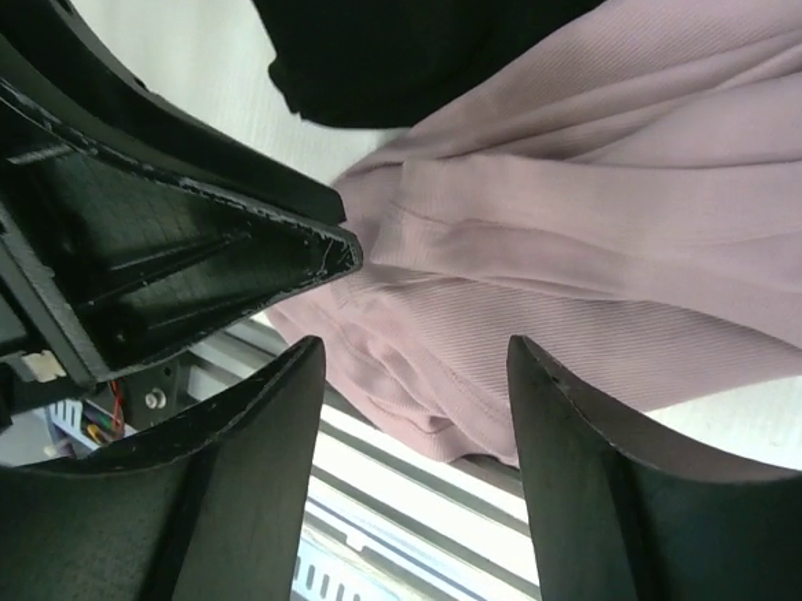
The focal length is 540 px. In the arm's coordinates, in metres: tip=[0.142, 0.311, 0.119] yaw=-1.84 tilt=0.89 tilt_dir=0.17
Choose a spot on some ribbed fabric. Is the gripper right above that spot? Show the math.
Ribbed fabric: pixel (641, 201)
Where the gripper would land: (501, 313)
Error right in the image ~ 0.049 m
Error up in the image ~ 0.045 m
Image right, in the arm's axes = (cos(yaw), sin(yaw)) = (cos(-1.84), sin(-1.84)) = (-0.266, -0.964)
Image up, in the arm's axes = (-sin(yaw), cos(yaw)) = (0.964, -0.266)
Move = error right * image right + error up * image up = 0.049 * (-0.266, -0.964) + 0.045 * (0.964, -0.266) = (0.030, -0.059) m
Target = tip + move = (0.142, 0.311) + (0.030, -0.059) = (0.172, 0.252) m
Length of the move = sqrt(0.030**2 + (-0.059)**2) = 0.066 m
Lined up (within 0.02 m)? 0.066 >= 0.02, so no
